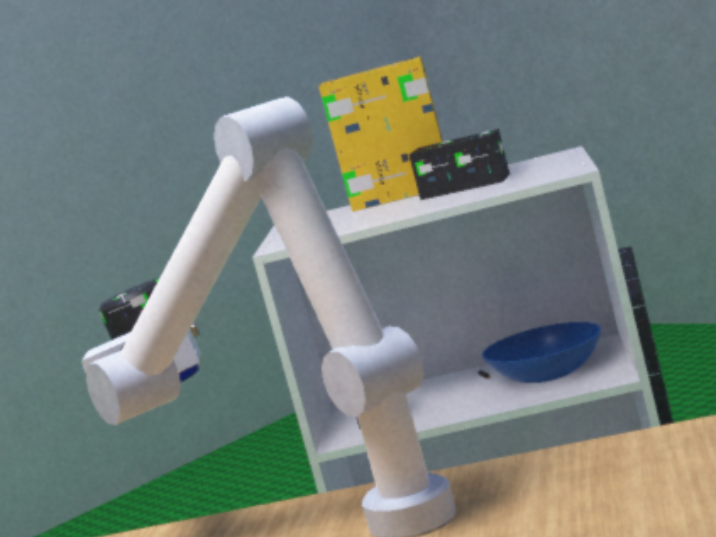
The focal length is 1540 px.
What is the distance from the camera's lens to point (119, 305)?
1.737m

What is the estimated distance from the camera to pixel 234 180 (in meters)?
1.425

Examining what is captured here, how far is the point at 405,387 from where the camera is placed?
1.408 meters

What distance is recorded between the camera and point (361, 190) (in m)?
2.480

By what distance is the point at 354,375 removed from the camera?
4.523 feet

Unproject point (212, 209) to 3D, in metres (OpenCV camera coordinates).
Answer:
(-0.136, -0.055, 1.432)

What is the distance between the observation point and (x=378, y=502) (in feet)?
4.653

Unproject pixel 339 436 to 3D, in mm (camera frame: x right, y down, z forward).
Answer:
(-30, 263, 2417)

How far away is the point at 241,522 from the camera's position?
1573 mm

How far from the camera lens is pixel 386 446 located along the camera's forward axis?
1405 mm

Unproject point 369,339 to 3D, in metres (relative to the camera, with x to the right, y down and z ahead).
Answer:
(0.011, 0.064, 1.398)

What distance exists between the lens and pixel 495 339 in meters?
2.602
